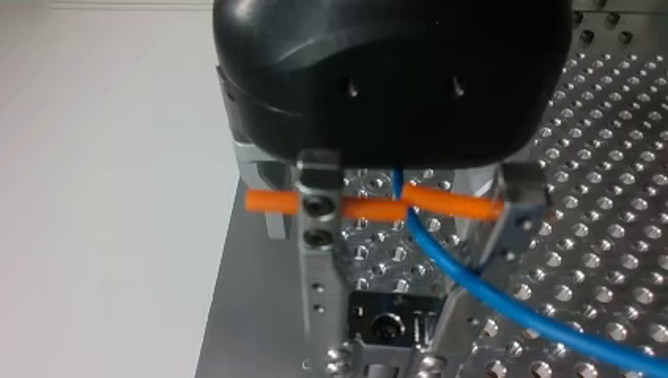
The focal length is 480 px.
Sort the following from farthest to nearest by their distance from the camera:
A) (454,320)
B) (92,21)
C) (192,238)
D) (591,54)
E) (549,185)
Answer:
(92,21) → (591,54) → (549,185) → (192,238) → (454,320)

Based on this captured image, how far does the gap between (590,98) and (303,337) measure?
0.27 metres

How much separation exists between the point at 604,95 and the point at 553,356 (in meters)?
0.21

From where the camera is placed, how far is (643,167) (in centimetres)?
29.5

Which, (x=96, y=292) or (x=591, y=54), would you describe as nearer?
(x=96, y=292)

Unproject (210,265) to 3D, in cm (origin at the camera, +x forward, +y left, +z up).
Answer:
(25.0, 6.7, -3.2)

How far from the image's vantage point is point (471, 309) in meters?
0.08

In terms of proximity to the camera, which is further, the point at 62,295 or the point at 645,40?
the point at 645,40

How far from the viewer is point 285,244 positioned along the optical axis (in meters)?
0.26

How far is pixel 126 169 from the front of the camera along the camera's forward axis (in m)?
0.30

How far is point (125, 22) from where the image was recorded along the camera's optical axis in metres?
0.41

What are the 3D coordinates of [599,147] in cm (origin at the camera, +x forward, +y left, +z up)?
(30.6, -16.6, 3.6)

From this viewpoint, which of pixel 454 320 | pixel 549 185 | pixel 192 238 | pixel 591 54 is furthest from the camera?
pixel 591 54

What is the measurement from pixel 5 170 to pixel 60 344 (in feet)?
0.44

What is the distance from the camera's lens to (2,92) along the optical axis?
342 millimetres

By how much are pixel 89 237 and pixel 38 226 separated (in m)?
0.03

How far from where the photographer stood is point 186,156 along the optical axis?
305 millimetres

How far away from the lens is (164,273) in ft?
0.81

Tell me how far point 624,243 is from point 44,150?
347 millimetres

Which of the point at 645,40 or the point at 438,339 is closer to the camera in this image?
the point at 438,339

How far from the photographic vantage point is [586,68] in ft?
1.18

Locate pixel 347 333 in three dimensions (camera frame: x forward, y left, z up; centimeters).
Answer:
(9.1, -0.2, -2.5)
